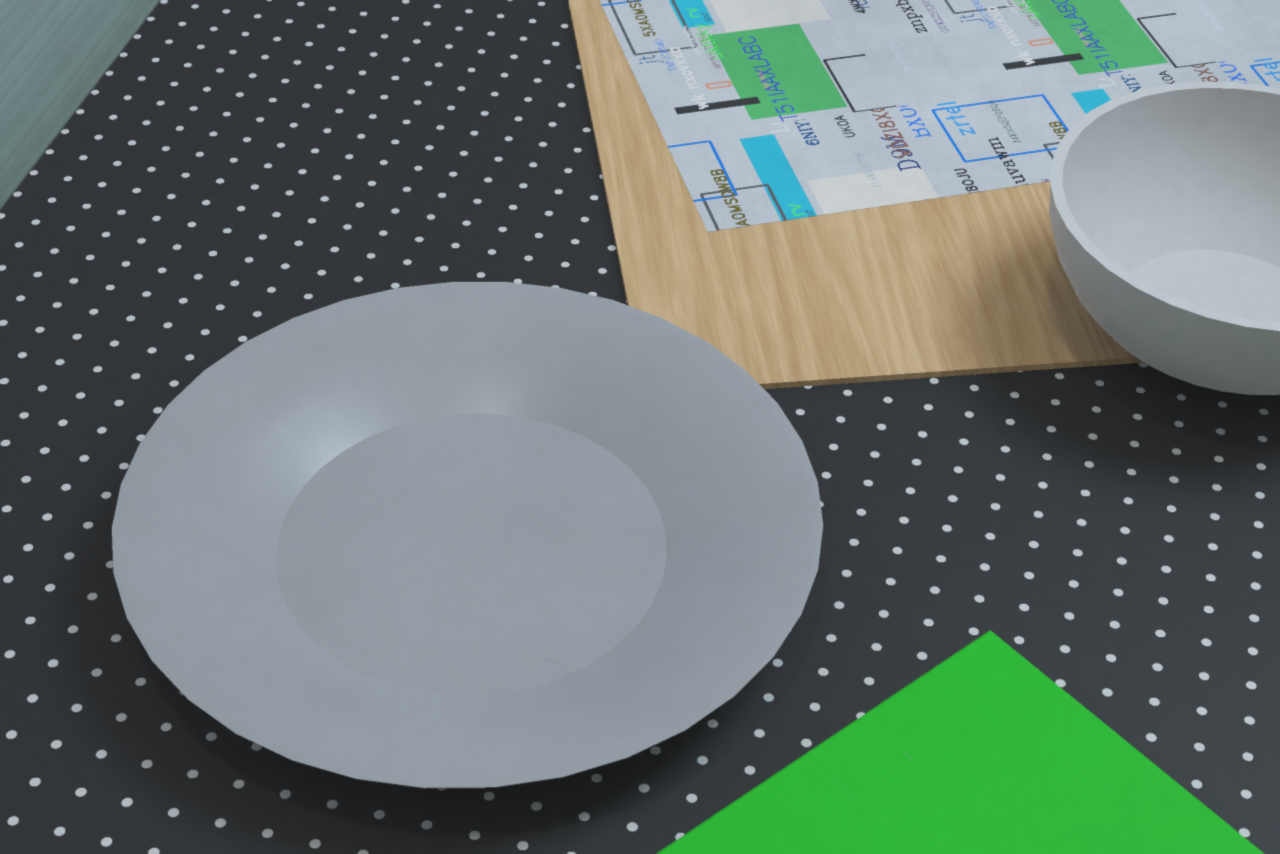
The plate at column 467, row 534 is at a depth of 50.0cm.
The distance between the camera and the surface at column 554, row 233 comes out to 59.3cm.
The range from the camera to the surface at column 1080, row 663 is 48.4cm.
The camera is separated from the surface at column 1093, row 75 by 65.2cm.
